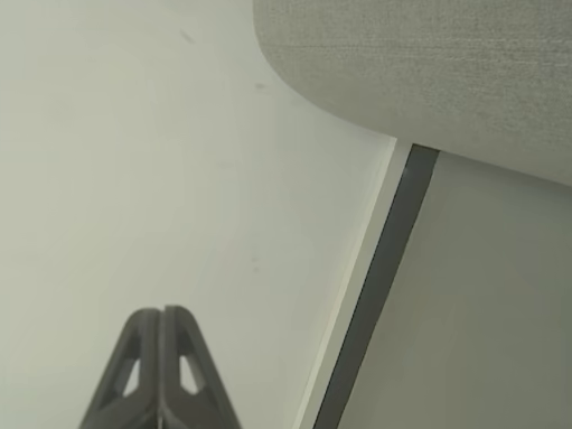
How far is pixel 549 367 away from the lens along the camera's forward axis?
0.54 metres

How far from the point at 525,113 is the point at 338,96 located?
17.6 centimetres

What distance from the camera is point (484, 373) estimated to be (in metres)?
0.60

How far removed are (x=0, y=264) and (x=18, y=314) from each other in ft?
0.21

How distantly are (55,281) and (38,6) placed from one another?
28.5cm

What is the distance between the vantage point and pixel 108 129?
0.56 m

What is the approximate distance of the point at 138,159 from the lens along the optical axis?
58.5 cm

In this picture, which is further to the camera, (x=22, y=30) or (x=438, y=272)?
(x=438, y=272)

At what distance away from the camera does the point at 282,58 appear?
1.436 feet

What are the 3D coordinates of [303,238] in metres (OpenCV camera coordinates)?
(0.021, 0.030, 0.691)

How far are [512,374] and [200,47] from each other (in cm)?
44.7

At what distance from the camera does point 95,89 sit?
0.55 meters

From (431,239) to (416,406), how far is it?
0.653ft

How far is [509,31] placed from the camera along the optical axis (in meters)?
0.23

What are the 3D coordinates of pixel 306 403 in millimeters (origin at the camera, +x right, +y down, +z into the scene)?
(29, 263, 767)

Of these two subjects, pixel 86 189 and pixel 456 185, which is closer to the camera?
pixel 86 189

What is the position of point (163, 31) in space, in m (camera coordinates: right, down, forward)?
(-0.122, -0.183, 0.560)

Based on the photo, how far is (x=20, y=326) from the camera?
1.912 feet

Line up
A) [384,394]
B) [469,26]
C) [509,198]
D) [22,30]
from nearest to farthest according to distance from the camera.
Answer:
[469,26] < [22,30] < [509,198] < [384,394]

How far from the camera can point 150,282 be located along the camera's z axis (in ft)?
2.06

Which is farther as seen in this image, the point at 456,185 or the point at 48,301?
the point at 456,185

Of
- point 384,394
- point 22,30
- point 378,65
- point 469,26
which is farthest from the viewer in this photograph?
point 384,394

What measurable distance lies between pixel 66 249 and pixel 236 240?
0.20m
